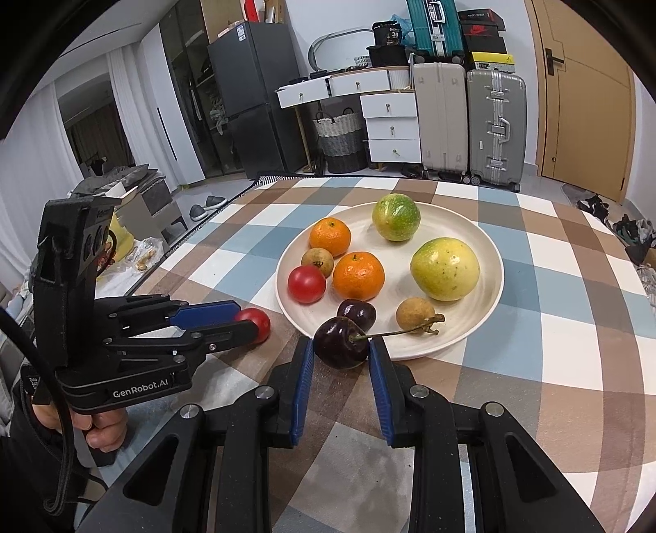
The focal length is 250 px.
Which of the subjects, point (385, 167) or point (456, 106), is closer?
point (456, 106)

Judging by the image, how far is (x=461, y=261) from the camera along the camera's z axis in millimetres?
184

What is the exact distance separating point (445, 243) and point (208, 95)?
3.167m

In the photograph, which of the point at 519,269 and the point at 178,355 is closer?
the point at 178,355

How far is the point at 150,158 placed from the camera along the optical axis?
2.606m

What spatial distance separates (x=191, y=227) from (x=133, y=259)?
1.400 m

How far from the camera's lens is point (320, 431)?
0.523 feet

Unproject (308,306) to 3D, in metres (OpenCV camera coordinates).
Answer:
(-0.030, 0.021, 0.241)

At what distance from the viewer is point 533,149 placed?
144.8 centimetres

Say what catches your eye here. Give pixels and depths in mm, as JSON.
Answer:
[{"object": "oranges", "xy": [358, 276], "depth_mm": 215}, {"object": "dark cherry", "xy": [341, 343], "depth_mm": 126}]

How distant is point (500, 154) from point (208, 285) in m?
1.766

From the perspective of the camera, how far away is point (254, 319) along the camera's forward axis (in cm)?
19.7

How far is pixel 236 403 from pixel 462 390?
0.160 metres

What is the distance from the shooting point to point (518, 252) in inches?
9.89

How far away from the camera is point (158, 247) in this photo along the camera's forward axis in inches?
24.58

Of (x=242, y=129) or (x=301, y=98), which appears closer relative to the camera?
(x=301, y=98)

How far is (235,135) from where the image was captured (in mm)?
2103

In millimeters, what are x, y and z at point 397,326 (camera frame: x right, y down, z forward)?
(50, 37, 212)
